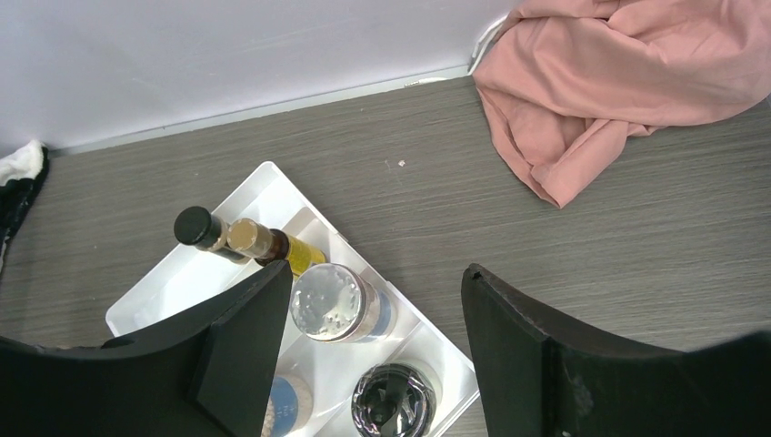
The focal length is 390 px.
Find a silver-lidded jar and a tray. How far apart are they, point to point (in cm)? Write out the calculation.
Silver-lidded jar: at (344, 311), depth ≈ 28.4 cm
Tray: at (191, 275), depth ≈ 49.0 cm
Offset across the image ≈ 21.1 cm
Depth offset = 49.0 - 28.4 = 20.6 cm
Straight-line distance = sqrt(offset across the image^2 + depth offset^2) = sqrt(21.1^2 + 20.6^2) = 29.5 cm
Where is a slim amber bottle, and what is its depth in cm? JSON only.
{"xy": [258, 241], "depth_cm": 31.9}
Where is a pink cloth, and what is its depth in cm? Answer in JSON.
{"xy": [601, 70], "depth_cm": 36.8}
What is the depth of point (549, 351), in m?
0.072
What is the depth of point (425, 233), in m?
0.446
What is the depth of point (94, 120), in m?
0.570
